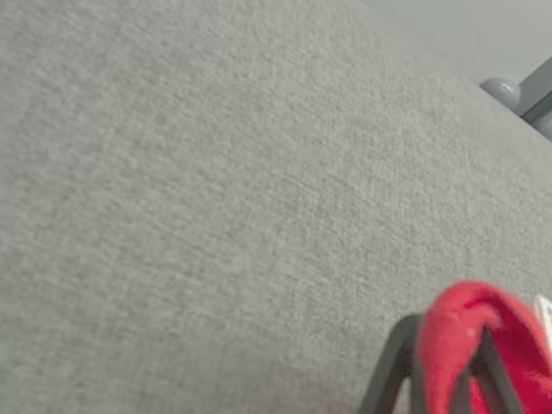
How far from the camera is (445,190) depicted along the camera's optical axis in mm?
228

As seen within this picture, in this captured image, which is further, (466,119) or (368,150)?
(466,119)

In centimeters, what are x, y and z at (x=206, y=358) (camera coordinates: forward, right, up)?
(14.4, -1.4, -3.1)

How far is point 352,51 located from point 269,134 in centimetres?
7.5

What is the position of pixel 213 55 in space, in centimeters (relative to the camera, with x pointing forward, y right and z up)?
(20.7, -1.6, 4.1)

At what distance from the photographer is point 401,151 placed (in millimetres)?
228

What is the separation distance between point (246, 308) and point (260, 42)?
99 mm

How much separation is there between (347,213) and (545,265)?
8.7 cm

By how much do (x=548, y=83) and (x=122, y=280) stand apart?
21.26 inches

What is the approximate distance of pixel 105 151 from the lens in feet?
0.537

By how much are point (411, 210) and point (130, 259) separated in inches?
3.65

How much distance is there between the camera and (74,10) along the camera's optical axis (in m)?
0.188

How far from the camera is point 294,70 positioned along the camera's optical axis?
225mm

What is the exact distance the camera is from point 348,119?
0.732 ft

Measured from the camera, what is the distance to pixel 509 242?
0.751 feet

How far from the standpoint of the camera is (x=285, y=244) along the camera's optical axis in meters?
0.174

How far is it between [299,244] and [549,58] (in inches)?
19.08

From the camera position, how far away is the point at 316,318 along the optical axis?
16.4 centimetres

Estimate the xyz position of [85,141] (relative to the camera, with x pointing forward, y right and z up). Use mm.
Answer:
(164, -39, 13)
